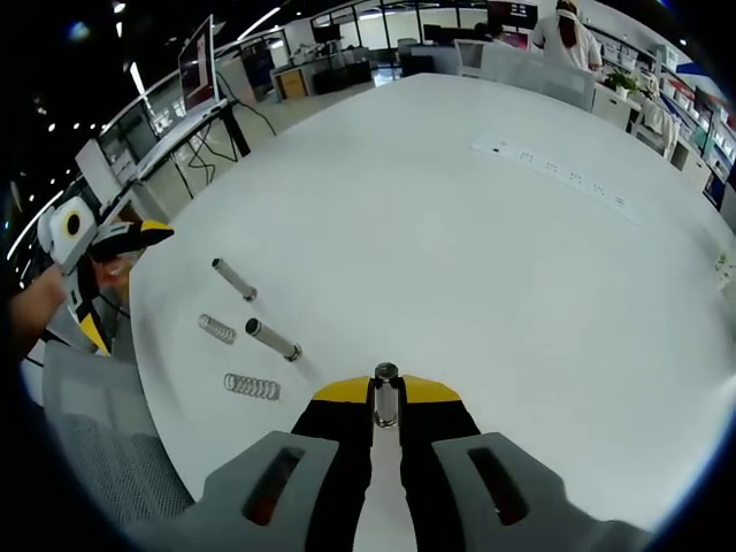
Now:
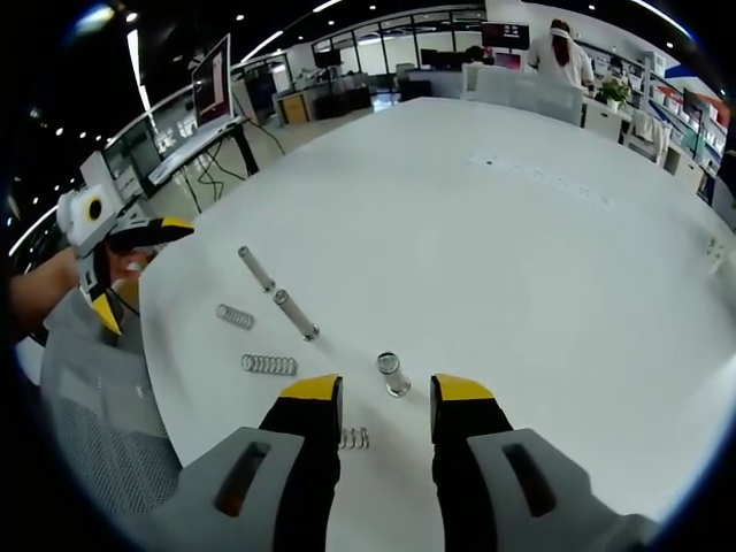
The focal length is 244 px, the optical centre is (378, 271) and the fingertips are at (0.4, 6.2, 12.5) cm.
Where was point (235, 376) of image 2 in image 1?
[219, 394]
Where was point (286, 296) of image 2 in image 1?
[259, 325]
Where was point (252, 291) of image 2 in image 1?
[234, 299]
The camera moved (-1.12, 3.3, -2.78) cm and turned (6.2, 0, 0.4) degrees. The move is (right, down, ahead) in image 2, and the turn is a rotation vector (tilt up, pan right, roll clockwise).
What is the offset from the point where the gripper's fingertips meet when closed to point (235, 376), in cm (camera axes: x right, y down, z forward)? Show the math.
Match in image 1: (219, 394)
Lens distortion: too large to triangulate
Depth ≈ 18.2 cm
Right of the camera ≈ -13.3 cm
Down from the camera ≈ 9.7 cm
From the fingertips = (right, down, depth) − fingertips = (-13.3, 9.7, 18.2) − (0.4, 6.2, 12.5) = (-13.7, 3.5, 5.7) cm
Between the fingers? no
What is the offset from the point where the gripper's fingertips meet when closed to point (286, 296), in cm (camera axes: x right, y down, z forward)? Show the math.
Match in image 1: (259, 325)
Lens distortion: too large to triangulate
Depth ≈ 16.2 cm
Right of the camera ≈ -6.4 cm
Down from the camera ≈ 1.7 cm
From the fingertips = (right, down, depth) − fingertips = (-6.4, 1.7, 16.2) − (0.4, 6.2, 12.5) = (-6.8, -4.5, 3.7) cm
Between the fingers? no
